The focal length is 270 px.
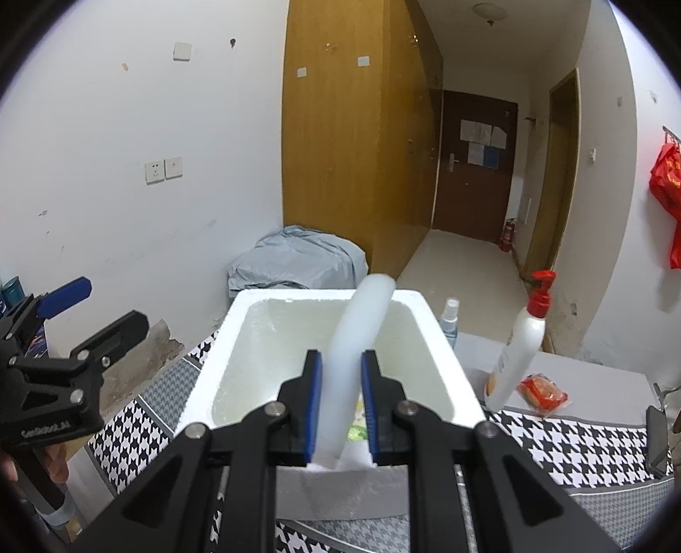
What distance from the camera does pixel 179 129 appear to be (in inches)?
31.90

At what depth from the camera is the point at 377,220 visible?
4.638 ft

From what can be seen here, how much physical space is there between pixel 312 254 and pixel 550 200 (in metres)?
2.34

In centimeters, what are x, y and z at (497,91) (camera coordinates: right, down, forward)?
(206.6, -250.4, 242.6)

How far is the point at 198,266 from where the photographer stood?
1.11 metres

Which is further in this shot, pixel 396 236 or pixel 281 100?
pixel 396 236

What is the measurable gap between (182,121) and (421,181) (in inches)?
85.58

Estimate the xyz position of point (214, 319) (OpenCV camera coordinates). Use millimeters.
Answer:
(-658, 221, 1269)

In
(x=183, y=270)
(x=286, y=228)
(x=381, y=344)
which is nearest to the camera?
(x=381, y=344)

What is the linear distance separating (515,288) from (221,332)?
2675mm

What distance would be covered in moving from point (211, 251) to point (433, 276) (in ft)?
6.20

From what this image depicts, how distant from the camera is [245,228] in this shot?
133.8 centimetres

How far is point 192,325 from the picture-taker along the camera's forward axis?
3.707 ft

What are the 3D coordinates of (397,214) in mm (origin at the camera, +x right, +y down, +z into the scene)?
(403, -438, 1808)

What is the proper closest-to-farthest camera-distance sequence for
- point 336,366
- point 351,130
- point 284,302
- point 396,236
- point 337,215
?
point 336,366
point 284,302
point 351,130
point 337,215
point 396,236

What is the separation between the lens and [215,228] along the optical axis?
1.15 meters

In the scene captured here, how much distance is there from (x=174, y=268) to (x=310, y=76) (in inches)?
47.36

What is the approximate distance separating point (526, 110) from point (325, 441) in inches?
158.87

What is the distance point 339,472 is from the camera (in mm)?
102

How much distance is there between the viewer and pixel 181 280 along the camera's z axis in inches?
40.77

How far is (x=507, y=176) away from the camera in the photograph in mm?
2878

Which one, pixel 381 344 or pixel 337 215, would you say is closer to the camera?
pixel 381 344

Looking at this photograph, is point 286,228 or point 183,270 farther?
point 286,228
